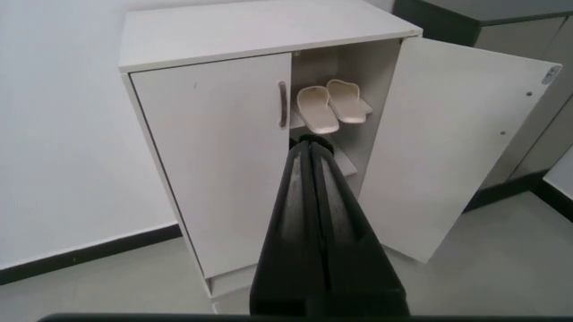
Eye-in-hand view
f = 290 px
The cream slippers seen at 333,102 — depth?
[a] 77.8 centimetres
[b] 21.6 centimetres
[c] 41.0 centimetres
a

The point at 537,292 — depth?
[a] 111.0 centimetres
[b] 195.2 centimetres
a

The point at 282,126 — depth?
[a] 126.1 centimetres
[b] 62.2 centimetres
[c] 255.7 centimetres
b

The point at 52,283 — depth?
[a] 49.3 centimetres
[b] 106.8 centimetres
b

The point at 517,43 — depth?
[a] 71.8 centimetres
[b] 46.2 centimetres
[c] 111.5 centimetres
a

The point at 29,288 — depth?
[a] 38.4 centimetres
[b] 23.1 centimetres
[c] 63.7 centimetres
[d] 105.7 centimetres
d

